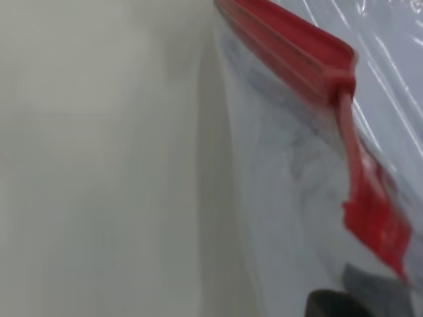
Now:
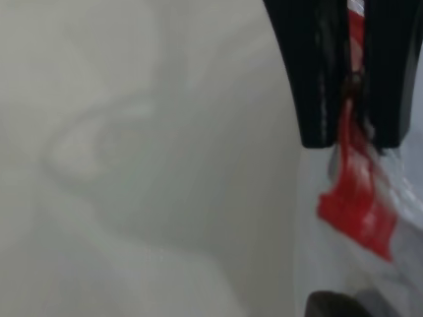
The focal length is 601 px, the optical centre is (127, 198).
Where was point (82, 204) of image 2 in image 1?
[58, 107]
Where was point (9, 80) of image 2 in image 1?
out of view
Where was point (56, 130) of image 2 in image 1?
[37, 41]
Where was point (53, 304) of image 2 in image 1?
[26, 193]
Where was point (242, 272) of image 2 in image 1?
[203, 169]
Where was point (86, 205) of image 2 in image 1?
[61, 108]
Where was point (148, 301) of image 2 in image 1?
[115, 193]
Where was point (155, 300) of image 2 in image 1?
[122, 192]
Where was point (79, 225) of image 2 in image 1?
[54, 126]
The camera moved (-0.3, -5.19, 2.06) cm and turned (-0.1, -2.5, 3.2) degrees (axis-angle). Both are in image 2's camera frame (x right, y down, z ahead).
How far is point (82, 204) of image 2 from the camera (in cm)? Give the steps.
Match in image 1: (58, 107)
Lens distortion: small
Corrected for the turn = (58, 107) rotated by (0.1, 2.5, -3.2) degrees = (79, 110)
Disparity in y = 110 - 204 = -94 px
Pixels from centre = 110 - 198 = -88 px
Depth = (focal length * move down - pixels from centre * move ahead) / disparity = (601 * (-5.19) - (-88) * 2.06) / (-94) = (-3119.19 - (-181.28)) / (-94) = -2937.91 / (-94) = 31.3 cm
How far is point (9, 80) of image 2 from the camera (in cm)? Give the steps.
Match in image 1: out of view, so can't triangulate
Depth ~ 35.4 cm
